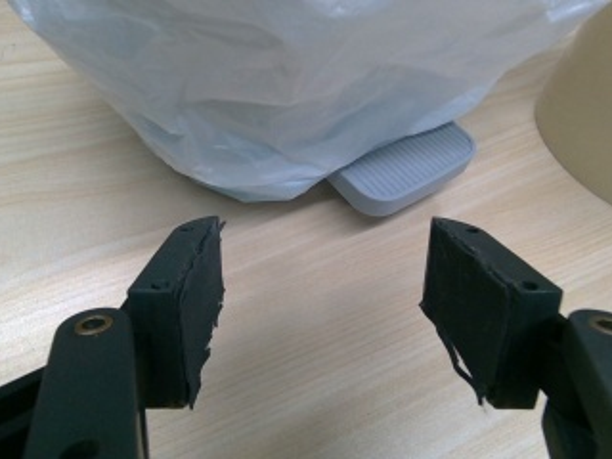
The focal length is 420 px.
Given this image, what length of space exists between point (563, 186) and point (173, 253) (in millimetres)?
217

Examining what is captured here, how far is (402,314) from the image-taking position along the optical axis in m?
0.169

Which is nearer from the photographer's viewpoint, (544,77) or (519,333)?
(519,333)

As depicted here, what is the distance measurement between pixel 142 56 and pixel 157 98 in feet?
0.051

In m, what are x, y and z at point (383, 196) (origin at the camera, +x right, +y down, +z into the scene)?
(0.030, -0.013, 0.165)

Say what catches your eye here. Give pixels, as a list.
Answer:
- clear plastic liner [287, 87]

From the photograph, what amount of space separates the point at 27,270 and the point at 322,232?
121 millimetres

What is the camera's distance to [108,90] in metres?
0.127

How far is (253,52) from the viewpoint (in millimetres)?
102

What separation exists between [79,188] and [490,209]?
0.639ft

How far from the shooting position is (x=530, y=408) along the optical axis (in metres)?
0.078

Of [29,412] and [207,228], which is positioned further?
[207,228]

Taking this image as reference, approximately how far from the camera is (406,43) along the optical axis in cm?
11.4

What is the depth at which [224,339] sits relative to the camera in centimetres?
15.4

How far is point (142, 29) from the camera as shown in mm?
104

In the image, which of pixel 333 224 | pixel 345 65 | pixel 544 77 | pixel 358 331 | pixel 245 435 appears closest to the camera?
pixel 345 65

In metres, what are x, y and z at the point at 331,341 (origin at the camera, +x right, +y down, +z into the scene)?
(0.010, 0.043, 0.159)

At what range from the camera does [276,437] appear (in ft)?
0.454
